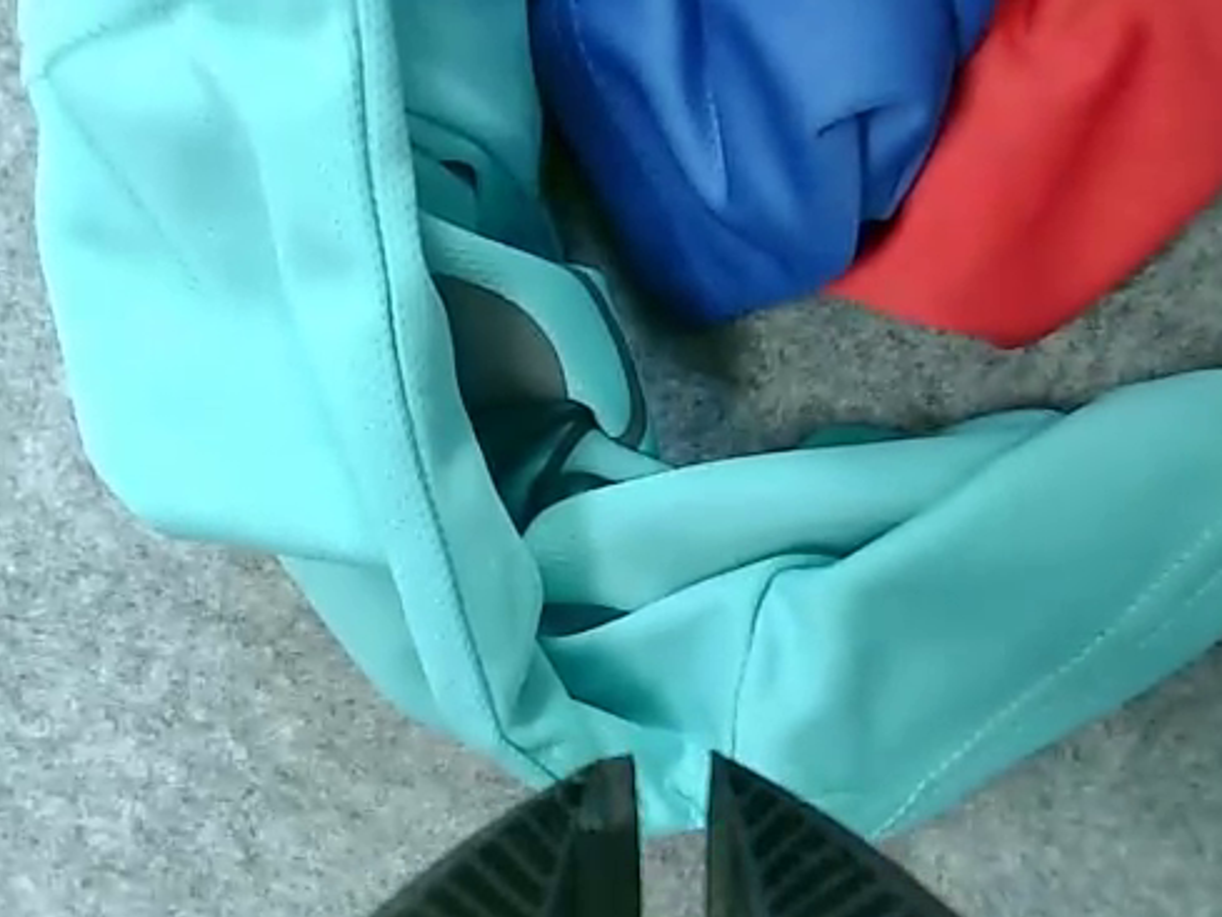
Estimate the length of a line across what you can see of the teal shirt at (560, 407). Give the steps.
Real size ≈ 19.9 cm
Edges: (41, 160), (1147, 686)
Size in the image = √((1147 - 41)² + (686 - 160)²) = 1225 px
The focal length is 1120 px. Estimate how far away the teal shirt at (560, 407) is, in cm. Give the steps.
Depth = focal length · real size / size in the image = 1120 · 19.9 / 1225 = 18.2 cm
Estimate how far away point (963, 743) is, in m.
0.200
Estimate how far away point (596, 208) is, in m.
0.216
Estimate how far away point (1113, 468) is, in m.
0.181
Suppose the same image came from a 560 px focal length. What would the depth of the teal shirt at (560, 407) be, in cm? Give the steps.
Depth = focal length · real size / size in the image = 560 · 19.9 / 1225 = 9.1 cm
